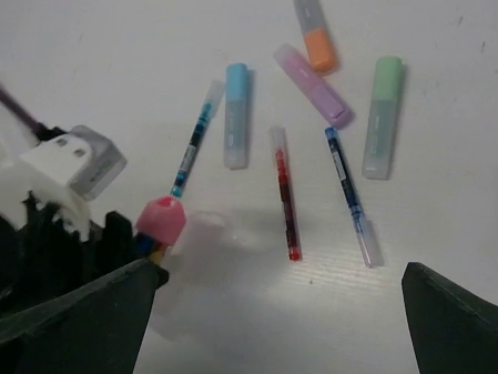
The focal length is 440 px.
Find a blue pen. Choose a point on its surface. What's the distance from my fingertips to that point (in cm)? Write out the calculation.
Where the fingertips would meet: at (276, 271), depth ~ 14.9 cm
Blue pen: at (371, 252), depth ~ 38.7 cm
Ahead = object depth - fingertip depth = 38.7 - 14.9 = 23.8 cm
Right of the fingertips ~ 7.4 cm
Down from the fingertips ~ 1.4 cm
Total distance = sqrt(ahead**2 + right**2 + down**2) = sqrt(23.8**2 + 7.4**2 + 1.4**2) = 25.0 cm
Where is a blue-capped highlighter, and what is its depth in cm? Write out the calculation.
Pixel: (237, 74)
Edges: (235, 168), (237, 63)
Size in pixels = sqrt((237 - 235)**2 + (168 - 63)**2) = 105 px
Actual size ~ 11.6 cm
Depth = focal length * actual size / size in pixels = 440 * 11.6 / 105 = 48.6 cm
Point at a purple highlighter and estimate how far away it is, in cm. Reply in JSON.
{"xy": [322, 95], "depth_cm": 42.9}
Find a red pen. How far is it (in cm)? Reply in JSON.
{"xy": [277, 130], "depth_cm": 45.2}
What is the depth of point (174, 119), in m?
0.510
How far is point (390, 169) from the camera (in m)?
0.397
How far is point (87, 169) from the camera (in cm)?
29.2
